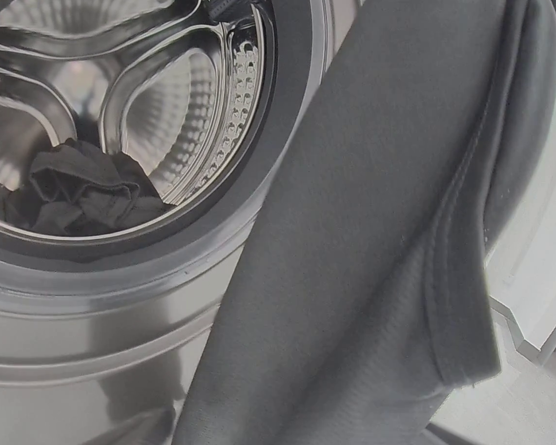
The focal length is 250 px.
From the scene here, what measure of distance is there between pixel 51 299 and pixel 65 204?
106 millimetres

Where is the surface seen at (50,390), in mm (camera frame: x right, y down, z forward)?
(-177, 117, 121)

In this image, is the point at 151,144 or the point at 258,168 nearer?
the point at 258,168

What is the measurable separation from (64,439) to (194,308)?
7.42 inches

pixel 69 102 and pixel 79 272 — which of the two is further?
pixel 69 102

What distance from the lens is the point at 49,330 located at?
121 millimetres

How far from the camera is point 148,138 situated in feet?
1.367

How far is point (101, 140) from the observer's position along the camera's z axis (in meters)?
0.337

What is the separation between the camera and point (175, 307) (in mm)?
197

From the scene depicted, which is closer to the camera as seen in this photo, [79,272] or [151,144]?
[79,272]

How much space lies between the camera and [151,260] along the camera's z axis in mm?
180

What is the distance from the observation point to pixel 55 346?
0.411 feet

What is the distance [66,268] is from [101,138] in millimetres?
278

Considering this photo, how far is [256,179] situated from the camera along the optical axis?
9.19 inches

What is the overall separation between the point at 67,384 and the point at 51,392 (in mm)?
15

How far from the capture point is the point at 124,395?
0.175 meters

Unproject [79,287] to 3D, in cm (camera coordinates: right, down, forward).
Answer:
(-13.2, 3.7, 13.7)

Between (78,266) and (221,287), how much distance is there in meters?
0.126

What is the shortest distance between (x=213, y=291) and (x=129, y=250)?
86mm

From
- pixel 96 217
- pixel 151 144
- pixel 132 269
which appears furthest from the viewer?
pixel 151 144

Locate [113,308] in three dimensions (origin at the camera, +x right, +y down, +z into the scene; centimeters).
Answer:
(-12.0, 5.7, 15.6)

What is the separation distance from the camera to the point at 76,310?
0.135m

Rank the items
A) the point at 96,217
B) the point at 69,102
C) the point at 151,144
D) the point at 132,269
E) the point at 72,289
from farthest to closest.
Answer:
the point at 151,144 → the point at 69,102 → the point at 96,217 → the point at 132,269 → the point at 72,289
